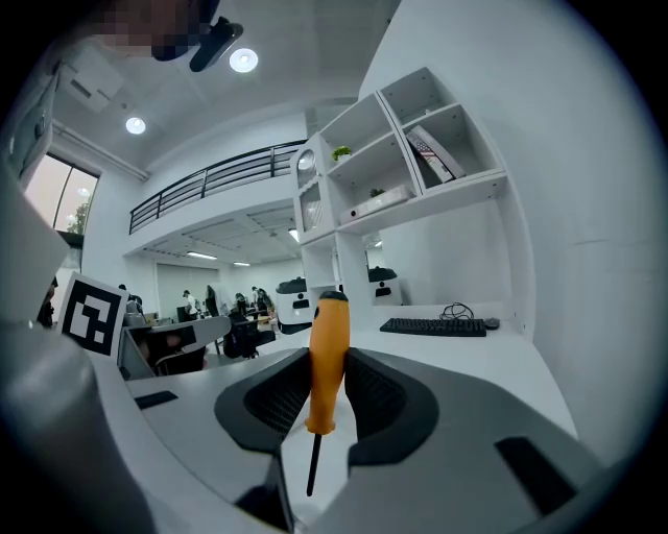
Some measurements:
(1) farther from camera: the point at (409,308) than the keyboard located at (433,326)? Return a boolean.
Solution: True
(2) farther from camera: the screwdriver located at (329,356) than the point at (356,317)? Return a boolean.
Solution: False
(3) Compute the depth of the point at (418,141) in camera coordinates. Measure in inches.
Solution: About 16.9 in.
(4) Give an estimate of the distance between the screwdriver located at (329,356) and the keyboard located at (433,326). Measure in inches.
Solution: About 25.0 in.
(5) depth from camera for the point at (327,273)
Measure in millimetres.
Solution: About 1023 mm.
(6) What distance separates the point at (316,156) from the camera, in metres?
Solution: About 0.774 m.
